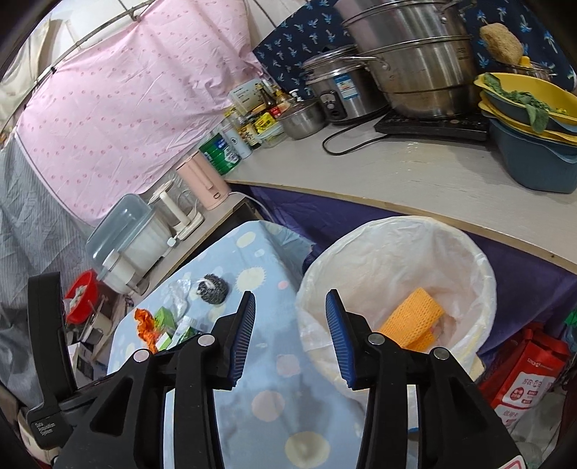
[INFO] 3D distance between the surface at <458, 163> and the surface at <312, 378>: 0.411 m
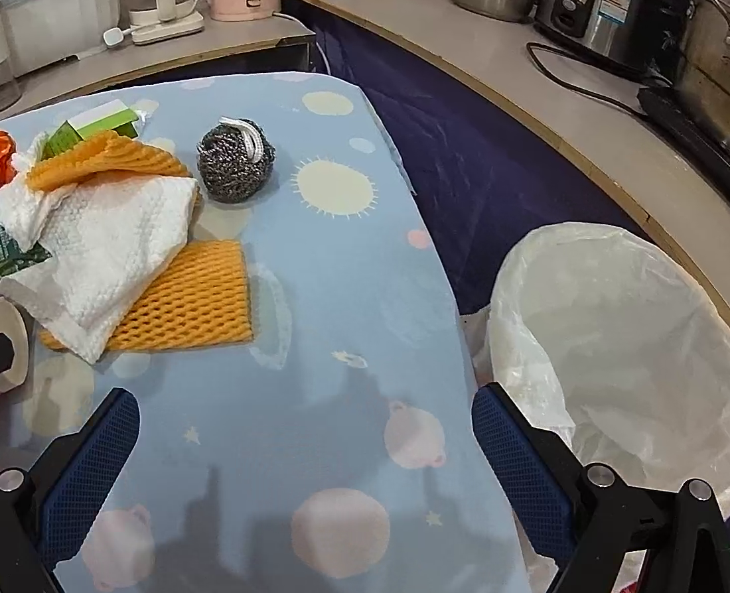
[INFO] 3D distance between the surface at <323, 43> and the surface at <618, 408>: 0.819 m
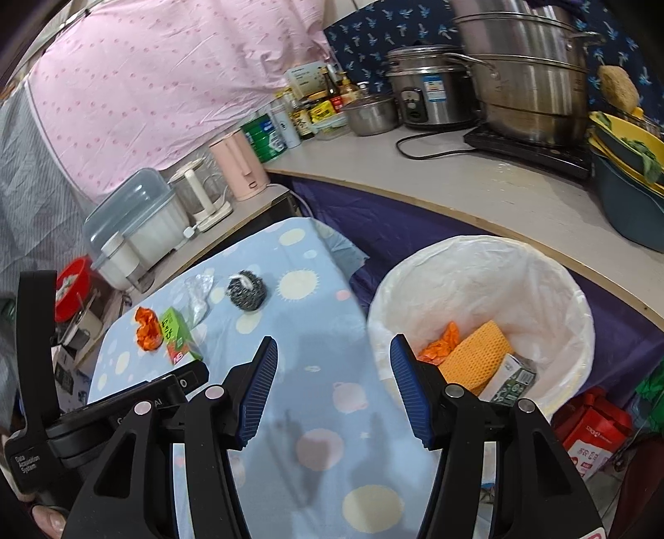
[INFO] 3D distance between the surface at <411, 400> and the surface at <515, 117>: 0.505 m
